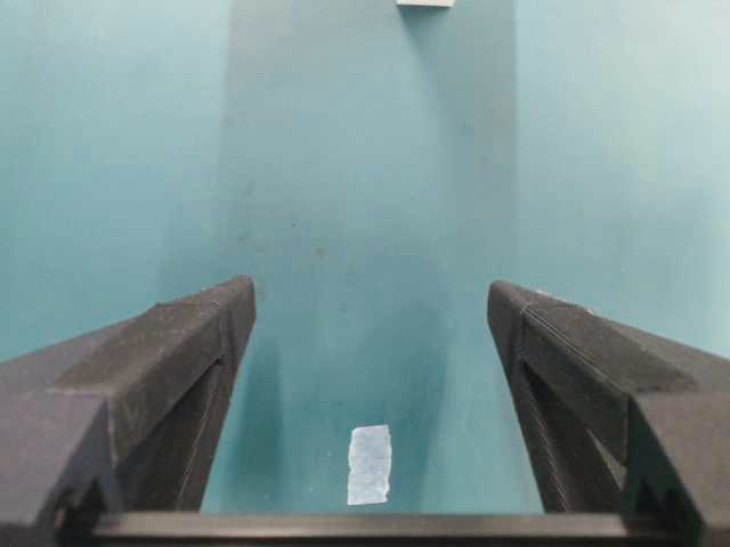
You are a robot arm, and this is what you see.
Straight-line distance, the spot at pixel 264,430 to the spot at pixel 673,285 (cm)?
Answer: 11.0 cm
At what distance from the camera does the spot at pixel 673,285 appear (cm)?
Answer: 18.6 cm
Guess how far the spot at pixel 94,301 is from the lens. (in cm)
Answer: 17.7 cm
Report the depth value at the spot at pixel 632,334. (in cm)
Answer: 10.7 cm
Compute the depth of the spot at pixel 264,430 in camera coordinates. (in cm)
Answer: 17.5 cm
So how far away from us is the spot at pixel 534,76 in this picture (cm)?
Answer: 19.3 cm
Range to the spot at pixel 215,268 (cm)?
Answer: 18.0 cm
